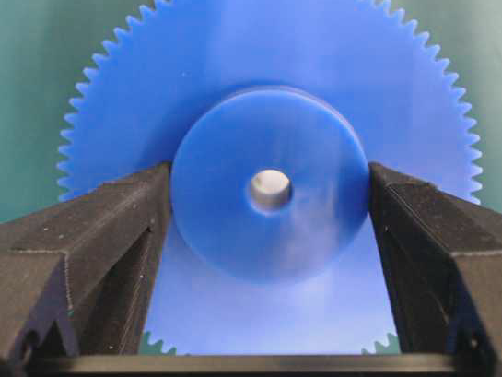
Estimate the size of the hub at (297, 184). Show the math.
Physical size: about 5.2 cm
Endpoints: (171, 184), (367, 184)
Size in the image = 367 - 171 = 196 px
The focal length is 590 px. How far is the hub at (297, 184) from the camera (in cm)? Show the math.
Distance from the camera = focal length * physical size / size in the image = 590 * 5.2 / 196 = 15.7 cm
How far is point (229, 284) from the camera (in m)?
0.17
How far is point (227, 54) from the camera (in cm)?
16.1
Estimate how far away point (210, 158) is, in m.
0.16
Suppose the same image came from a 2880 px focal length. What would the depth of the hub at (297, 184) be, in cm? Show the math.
Distance from the camera = focal length * physical size / size in the image = 2880 * 5.2 / 196 = 76.4 cm
